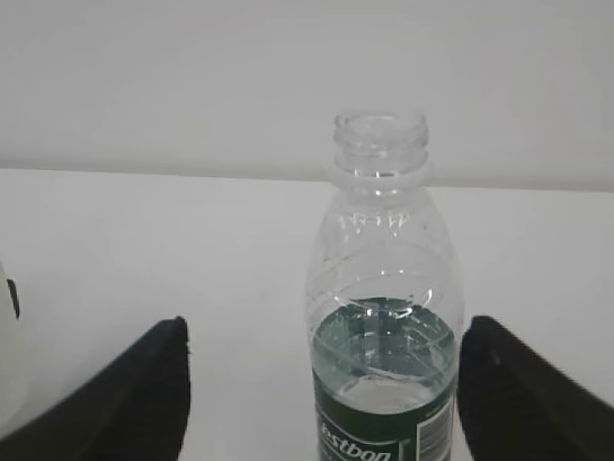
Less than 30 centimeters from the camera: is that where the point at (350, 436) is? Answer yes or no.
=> Yes
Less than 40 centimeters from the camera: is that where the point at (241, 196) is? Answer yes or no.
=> No
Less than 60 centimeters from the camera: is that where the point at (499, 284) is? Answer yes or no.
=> Yes
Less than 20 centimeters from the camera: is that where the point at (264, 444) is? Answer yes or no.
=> No
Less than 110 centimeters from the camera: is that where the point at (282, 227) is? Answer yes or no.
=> Yes
